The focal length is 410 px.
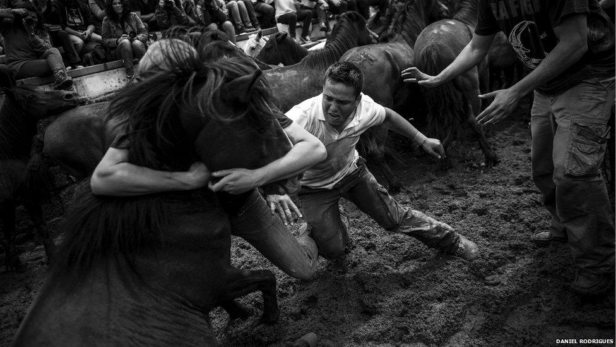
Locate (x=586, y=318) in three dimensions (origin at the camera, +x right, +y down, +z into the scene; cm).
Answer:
(163, 85, 241)

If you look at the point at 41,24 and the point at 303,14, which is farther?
the point at 303,14

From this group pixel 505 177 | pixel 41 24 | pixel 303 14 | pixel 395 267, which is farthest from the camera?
pixel 303 14

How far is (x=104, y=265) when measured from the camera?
184 centimetres

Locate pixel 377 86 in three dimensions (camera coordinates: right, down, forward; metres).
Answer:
(0.85, -1.06, 5.03)

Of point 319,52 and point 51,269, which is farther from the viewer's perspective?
point 319,52

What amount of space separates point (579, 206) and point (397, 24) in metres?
4.25

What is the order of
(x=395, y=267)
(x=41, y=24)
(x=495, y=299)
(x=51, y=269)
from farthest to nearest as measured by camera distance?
1. (x=41, y=24)
2. (x=395, y=267)
3. (x=495, y=299)
4. (x=51, y=269)

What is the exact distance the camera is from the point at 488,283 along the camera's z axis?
9.39 ft

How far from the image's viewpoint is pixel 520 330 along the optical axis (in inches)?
95.9

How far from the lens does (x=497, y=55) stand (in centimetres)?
575

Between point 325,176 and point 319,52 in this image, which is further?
point 319,52

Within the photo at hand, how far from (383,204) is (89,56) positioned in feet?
23.4

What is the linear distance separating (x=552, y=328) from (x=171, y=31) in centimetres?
272

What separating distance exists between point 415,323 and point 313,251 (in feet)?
2.73

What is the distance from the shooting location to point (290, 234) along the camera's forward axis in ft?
8.91

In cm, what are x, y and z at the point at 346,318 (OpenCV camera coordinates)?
(27, 100, 283)

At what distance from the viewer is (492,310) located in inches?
103

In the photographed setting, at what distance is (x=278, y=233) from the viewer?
2602 millimetres

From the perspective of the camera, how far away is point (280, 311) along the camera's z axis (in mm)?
3018

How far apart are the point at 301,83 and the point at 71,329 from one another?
13.5ft

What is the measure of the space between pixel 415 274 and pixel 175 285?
6.08 ft

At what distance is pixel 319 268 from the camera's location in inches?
135
